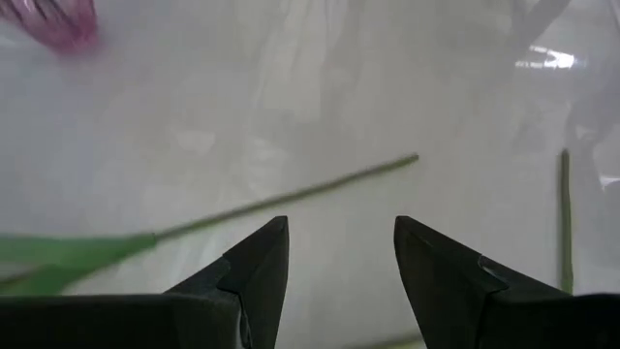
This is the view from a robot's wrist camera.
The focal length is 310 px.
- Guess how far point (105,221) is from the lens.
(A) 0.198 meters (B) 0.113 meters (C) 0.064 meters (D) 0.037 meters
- A
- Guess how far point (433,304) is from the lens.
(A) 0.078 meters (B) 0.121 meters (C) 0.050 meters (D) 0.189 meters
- A
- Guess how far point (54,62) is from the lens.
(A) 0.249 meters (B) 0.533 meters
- A
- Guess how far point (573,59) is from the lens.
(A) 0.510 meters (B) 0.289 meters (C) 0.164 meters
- B
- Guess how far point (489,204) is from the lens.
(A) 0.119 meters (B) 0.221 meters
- B
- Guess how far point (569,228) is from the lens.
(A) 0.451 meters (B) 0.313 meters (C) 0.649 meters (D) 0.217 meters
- D
